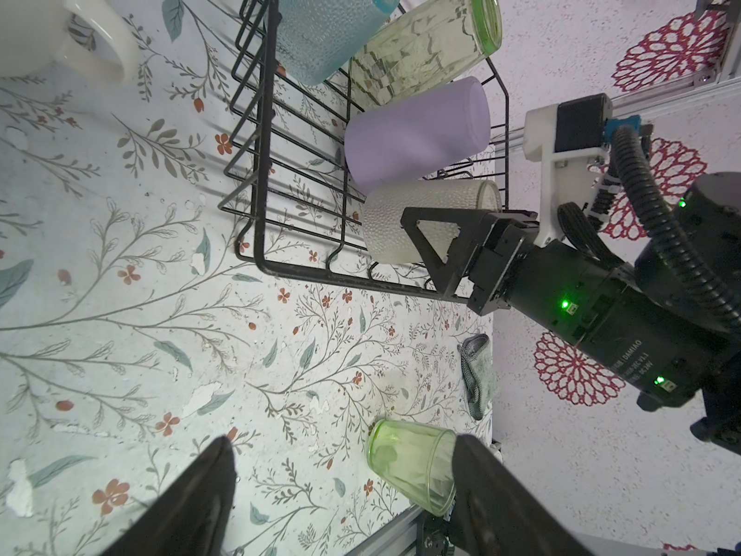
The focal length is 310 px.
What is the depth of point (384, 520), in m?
0.41
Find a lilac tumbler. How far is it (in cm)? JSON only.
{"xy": [404, 140], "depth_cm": 29.7}
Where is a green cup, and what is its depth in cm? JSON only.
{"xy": [410, 450], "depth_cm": 34.9}
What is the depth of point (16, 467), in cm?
17.0
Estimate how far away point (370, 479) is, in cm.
39.4
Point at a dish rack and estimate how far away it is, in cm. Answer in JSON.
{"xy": [302, 203], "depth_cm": 32.6}
